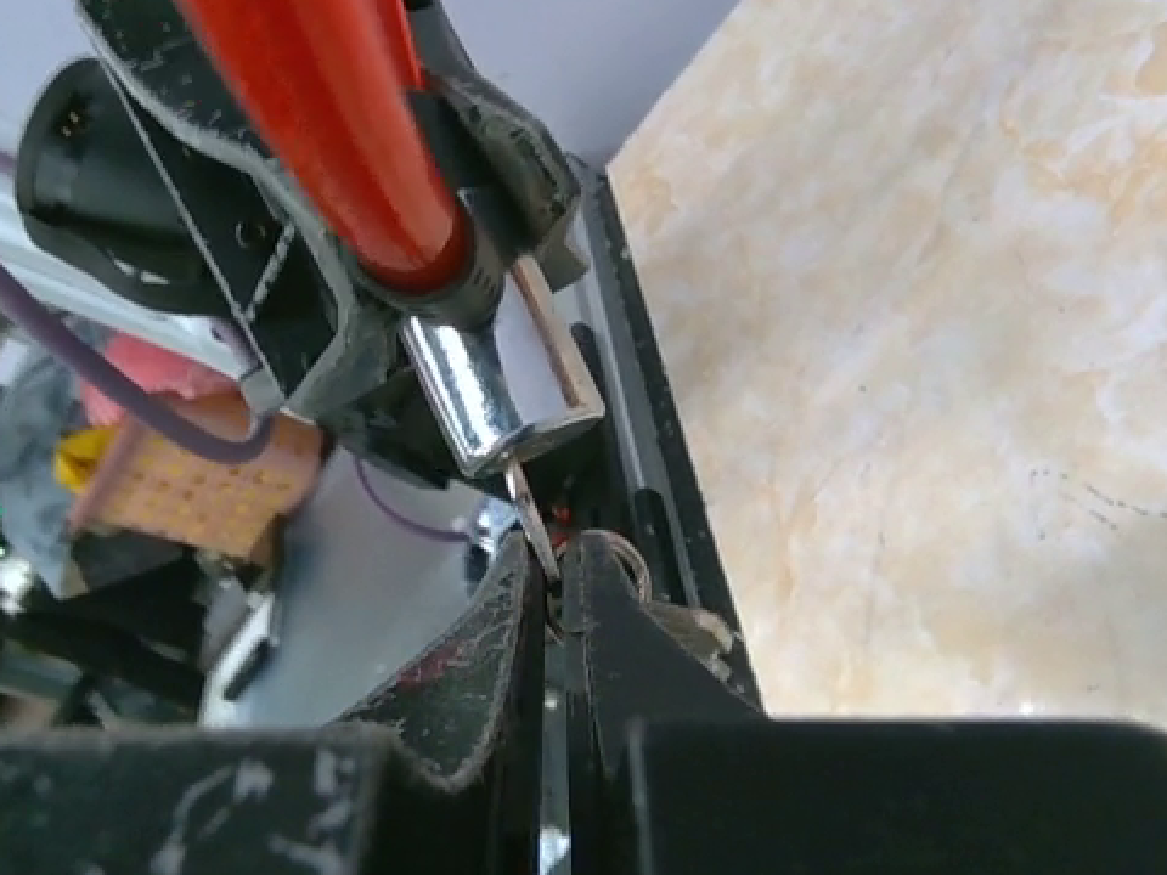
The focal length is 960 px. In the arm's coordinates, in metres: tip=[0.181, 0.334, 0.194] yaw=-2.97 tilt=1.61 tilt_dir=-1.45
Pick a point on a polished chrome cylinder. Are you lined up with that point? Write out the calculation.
Polished chrome cylinder: pixel (511, 392)
Where the gripper would land if lowered vertically: (1123, 825)
Error right in the picture ≈ 0.010 m, ignoring height (the point only appears left of the landing spot because of the viewpoint)
Error up in the picture ≈ 0.013 m
Picture right, in the arm's axes = (cos(yaw), sin(yaw)) = (cos(-2.97), sin(-2.97)) = (-0.985, -0.171)
Picture up, in the arm's axes = (-sin(yaw), cos(yaw)) = (0.171, -0.985)
Move = error right × picture right + error up × picture up = 0.010 × (-0.985, -0.171) + 0.013 × (0.171, -0.985) = (-0.008, -0.015) m
Target = tip + move = (0.181, 0.334) + (-0.008, -0.015) = (0.173, 0.319) m
Length of the move = √((-0.008)² + (-0.015)²) = 0.017 m
Lined up (within 0.02 m)? 0.017 < 0.02, so yes
